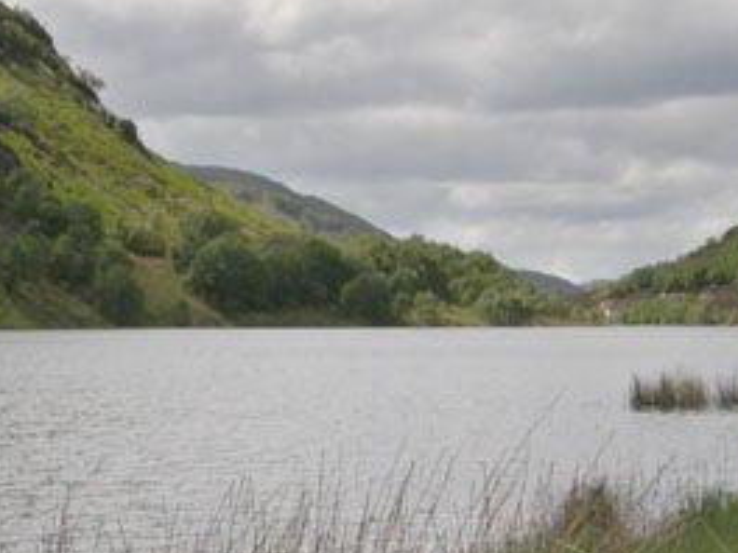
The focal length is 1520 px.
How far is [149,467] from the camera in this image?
3128 cm

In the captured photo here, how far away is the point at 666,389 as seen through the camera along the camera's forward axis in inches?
1888

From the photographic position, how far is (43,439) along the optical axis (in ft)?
121

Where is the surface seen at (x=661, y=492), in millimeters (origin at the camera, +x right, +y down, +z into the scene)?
(4008, 2982, 21298)

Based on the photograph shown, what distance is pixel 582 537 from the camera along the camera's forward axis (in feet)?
40.4

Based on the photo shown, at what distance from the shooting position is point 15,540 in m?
20.9

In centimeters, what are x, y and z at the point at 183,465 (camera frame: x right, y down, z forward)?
(-389, 394, 3172)

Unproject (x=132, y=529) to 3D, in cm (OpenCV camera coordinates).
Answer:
(-352, 377, 2257)

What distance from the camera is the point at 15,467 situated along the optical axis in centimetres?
3070

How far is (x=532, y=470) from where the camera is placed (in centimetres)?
2850

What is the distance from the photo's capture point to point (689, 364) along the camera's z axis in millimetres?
78002

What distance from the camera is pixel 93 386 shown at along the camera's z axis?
58.9m
